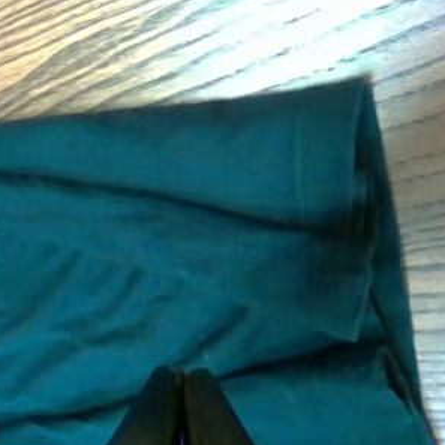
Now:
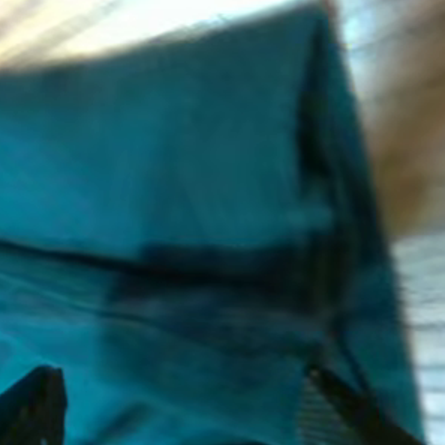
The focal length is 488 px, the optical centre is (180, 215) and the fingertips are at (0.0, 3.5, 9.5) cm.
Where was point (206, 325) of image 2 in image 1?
[296, 255]
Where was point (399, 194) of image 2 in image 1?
[400, 183]
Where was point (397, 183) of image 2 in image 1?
[400, 176]
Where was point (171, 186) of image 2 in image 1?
[278, 173]
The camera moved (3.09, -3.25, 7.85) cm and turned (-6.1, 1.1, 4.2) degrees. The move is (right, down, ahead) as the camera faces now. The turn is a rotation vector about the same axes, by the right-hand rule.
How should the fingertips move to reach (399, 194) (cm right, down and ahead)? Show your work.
Match in image 1: (400, 183)
Lens distortion: small
Without the rotation = (400, 183) rotated by (6.1, -1.1, -4.2) degrees = (387, 115)
Disparity in y = 115 − 194 = -79 px
Pixels from centre = 115 − 215 = -100 px
Depth = (focal length × move down − pixels from centre × move ahead) ÷ disparity = (488 × (-3.25) − (-100) × 7.85) ÷ (-79) = (-1586 − (-785)) ÷ (-79) = -801 ÷ (-79) = 10.1 cm
Right of the camera = (x − centre x) × depth ÷ focal length = (399 − 180) × 10.1 ÷ 488 = 4.5 cm
Down from the camera = (y − centre y) × depth ÷ focal length = (194 − 215) × 10.1 ÷ 488 = -0.4 cm
Offset = (right, down, depth) − fingertips = (4.5, -0.4, 10.1) − (0.0, 3.5, 9.5) = (4.5, -3.9, 0.6) cm
Between the fingers? no
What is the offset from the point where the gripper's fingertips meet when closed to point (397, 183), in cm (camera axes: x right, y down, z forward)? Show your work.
Match in image 1: (400, 176)
Lens distortion: small
Without the rotation = (400, 176) rotated by (6.1, -1.1, -4.2) degrees = (387, 108)
Disparity in y = 108 − 183 = -75 px
Pixels from centre = 108 − 215 = -107 px
Depth = (focal length × move down − pixels from centre × move ahead) ÷ disparity = (488 × (-3.25) − (-107) × 7.85) ÷ (-75) = (-1586 − (-839.95)) ÷ (-75) = -746.05 ÷ (-75) = 9.9 cm
Right of the camera = (x − centre x) × depth ÷ focal length = (397 − 180) × 9.9 ÷ 488 = 4.4 cm
Down from the camera = (y − centre y) × depth ÷ focal length = (183 − 215) × 9.9 ÷ 488 = -0.6 cm
Offset = (right, down, depth) − fingertips = (4.4, -0.6, 9.9) − (0.0, 3.5, 9.5) = (4.4, -4.1, 0.4) cm
Between the fingers? no
